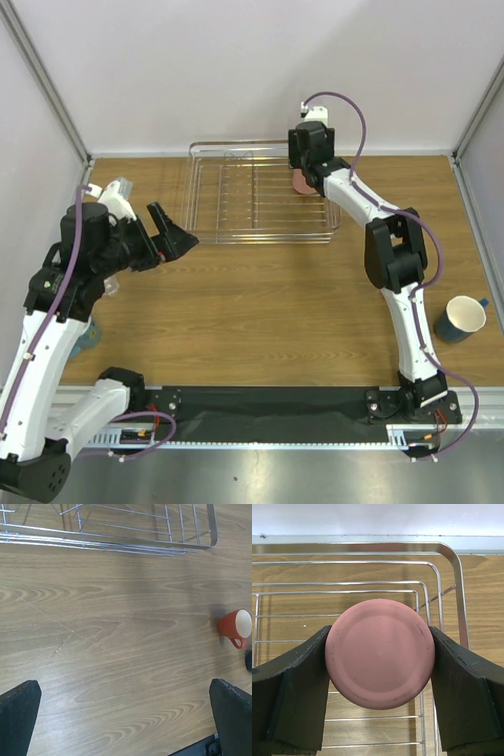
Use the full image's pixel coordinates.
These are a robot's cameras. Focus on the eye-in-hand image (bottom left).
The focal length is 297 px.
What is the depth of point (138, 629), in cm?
52.3
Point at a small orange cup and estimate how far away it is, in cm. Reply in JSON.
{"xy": [234, 626], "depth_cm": 61.4}
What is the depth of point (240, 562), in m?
0.734
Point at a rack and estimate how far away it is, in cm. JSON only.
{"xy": [79, 536], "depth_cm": 45.8}
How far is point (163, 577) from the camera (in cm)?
56.9
